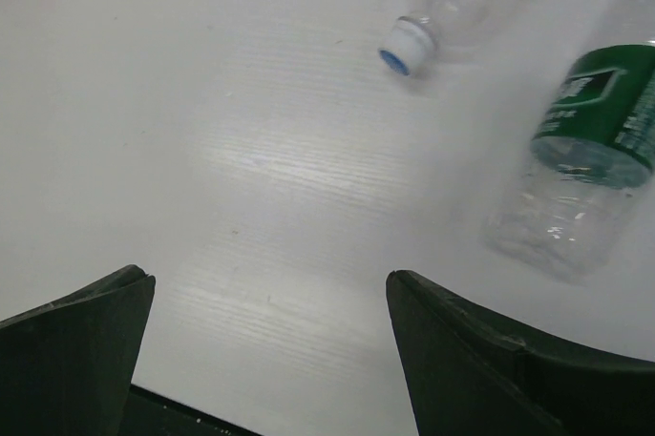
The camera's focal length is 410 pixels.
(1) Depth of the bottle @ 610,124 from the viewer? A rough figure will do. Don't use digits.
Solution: two hundred seven millimetres
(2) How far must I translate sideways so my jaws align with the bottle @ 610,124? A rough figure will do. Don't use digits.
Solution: one hundred seventy-three millimetres to the right
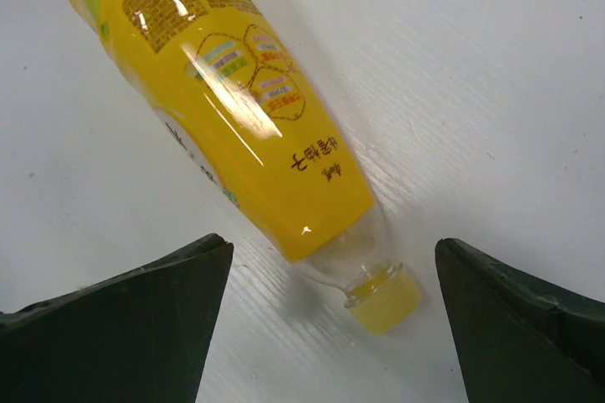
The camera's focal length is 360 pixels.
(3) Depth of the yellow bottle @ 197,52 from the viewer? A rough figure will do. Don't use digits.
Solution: one hundred forty-one millimetres
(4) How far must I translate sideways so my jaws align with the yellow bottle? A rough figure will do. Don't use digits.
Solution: fifty-two millimetres to the left
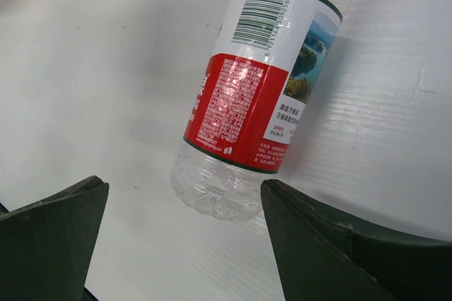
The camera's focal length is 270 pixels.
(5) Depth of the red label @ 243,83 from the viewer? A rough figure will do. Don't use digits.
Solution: one hundred thirty-five millimetres
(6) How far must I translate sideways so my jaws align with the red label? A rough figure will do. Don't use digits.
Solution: thirty millimetres to the right
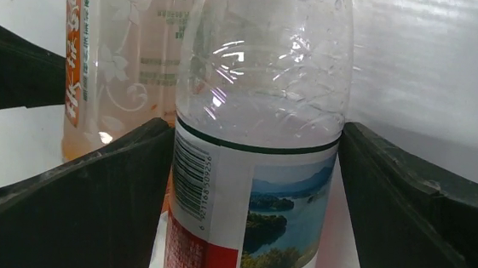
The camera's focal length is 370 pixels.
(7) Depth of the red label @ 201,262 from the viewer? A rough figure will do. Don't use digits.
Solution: one hundred twenty-four millimetres
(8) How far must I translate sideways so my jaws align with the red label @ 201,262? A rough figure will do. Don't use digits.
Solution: seventeen millimetres to the left
